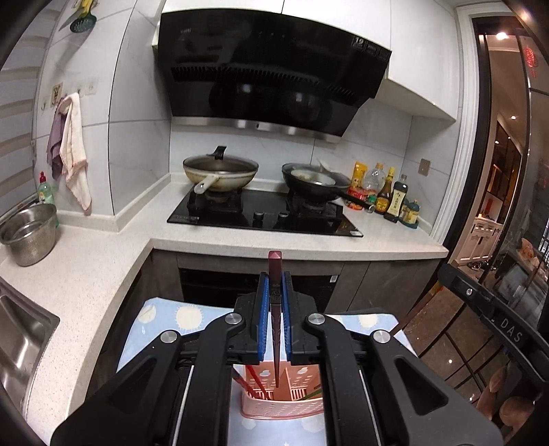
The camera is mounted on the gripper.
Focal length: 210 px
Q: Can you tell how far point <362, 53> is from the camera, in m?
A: 0.556
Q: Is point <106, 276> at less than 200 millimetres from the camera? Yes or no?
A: No
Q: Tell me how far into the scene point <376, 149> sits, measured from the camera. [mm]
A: 1156
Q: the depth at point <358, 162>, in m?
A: 1.171
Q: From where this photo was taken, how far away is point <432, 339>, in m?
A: 1.196
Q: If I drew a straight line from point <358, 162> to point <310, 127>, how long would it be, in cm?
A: 38.8
